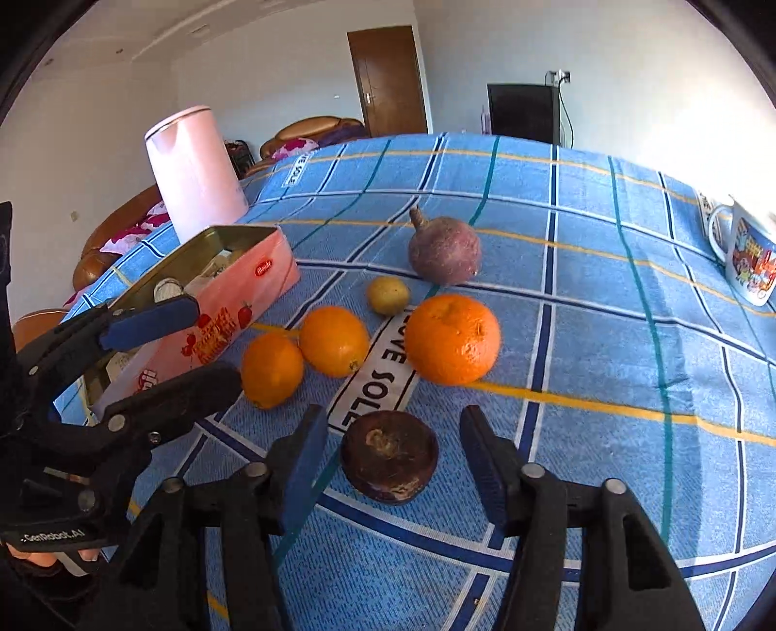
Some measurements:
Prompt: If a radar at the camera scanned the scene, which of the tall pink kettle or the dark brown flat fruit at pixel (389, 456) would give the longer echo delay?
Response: The tall pink kettle.

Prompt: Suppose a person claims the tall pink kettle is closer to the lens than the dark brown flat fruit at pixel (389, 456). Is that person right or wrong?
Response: Wrong.

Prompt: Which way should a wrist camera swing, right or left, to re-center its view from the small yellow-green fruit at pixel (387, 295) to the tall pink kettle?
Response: Left.

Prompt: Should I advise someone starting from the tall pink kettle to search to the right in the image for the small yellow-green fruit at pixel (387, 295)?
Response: Yes.

